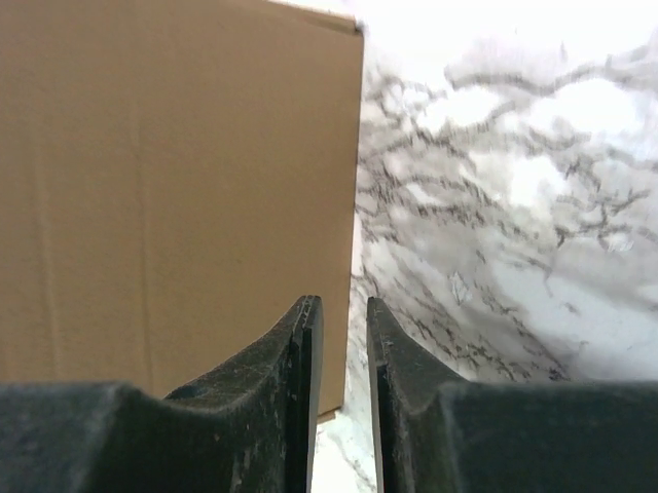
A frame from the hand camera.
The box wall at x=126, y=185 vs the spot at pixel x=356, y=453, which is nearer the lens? the box wall at x=126, y=185
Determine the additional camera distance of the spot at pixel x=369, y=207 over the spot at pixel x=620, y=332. 0.079 m
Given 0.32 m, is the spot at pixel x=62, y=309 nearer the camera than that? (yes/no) yes
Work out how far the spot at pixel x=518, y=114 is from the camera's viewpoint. 0.131 m
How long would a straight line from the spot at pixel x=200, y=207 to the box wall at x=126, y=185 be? 0.024 m
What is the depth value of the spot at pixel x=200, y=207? 0.152 m
